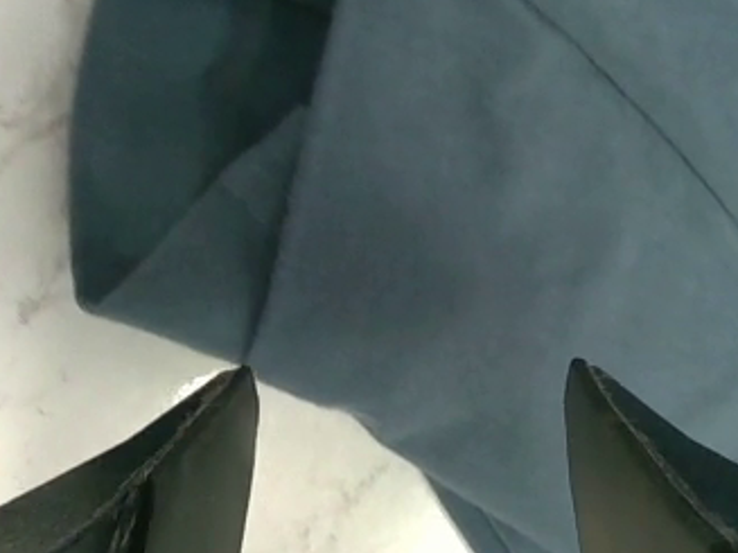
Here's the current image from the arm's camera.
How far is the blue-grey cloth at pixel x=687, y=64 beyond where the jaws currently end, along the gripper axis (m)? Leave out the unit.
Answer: 0.073
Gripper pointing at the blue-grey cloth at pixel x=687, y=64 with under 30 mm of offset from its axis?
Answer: no
